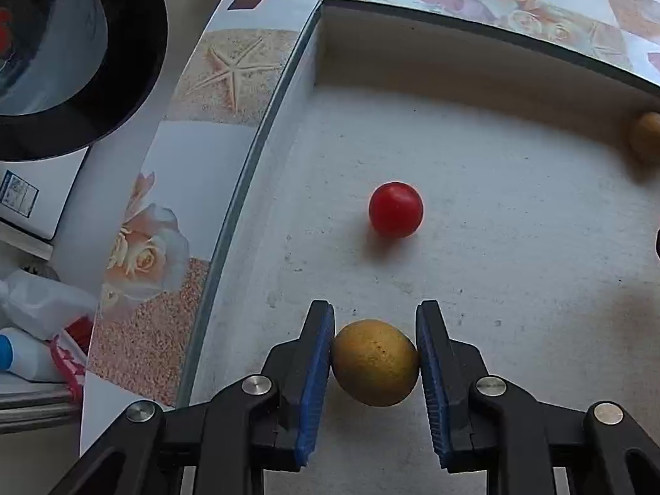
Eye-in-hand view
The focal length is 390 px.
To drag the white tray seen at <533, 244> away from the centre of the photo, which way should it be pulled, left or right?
Right.

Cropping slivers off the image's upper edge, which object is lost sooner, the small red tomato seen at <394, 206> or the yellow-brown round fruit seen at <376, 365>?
The small red tomato.

